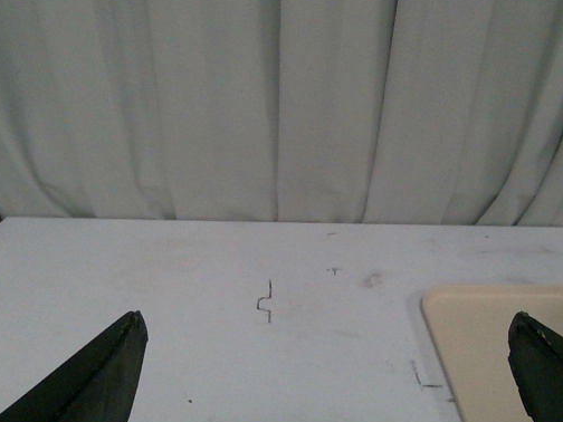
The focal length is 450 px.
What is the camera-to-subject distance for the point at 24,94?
528 mm

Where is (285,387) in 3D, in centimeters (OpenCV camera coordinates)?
(0.3, 15.7, 39.1)

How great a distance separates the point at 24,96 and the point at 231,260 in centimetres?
31.7

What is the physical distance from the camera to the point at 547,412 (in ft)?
0.28

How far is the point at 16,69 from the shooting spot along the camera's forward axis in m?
0.51

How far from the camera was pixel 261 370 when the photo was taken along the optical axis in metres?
0.41

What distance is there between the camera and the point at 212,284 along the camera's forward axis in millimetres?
514

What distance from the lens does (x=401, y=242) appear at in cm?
58.9

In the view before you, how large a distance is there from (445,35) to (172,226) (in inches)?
16.22

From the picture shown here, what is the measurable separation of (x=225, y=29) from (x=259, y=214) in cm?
24.8

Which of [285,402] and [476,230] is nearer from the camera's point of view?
[285,402]

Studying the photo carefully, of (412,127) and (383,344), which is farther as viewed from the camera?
(412,127)

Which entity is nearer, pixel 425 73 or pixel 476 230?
pixel 425 73

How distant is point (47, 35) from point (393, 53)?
0.37 m

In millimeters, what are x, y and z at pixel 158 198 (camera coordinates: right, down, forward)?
(-170, -17, 613)

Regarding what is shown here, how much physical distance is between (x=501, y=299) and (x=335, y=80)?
304mm

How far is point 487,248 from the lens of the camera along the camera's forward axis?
58.1 centimetres

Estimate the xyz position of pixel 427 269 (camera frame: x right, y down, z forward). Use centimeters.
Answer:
(17.7, 7.1, 53.9)

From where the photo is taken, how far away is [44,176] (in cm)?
59.7

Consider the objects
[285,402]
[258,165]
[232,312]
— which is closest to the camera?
[285,402]

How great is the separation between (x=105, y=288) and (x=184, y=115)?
22.1 centimetres

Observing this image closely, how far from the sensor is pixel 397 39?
47.4cm

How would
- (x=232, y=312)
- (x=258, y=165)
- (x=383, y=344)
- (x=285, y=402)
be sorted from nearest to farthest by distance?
(x=285, y=402) → (x=383, y=344) → (x=232, y=312) → (x=258, y=165)
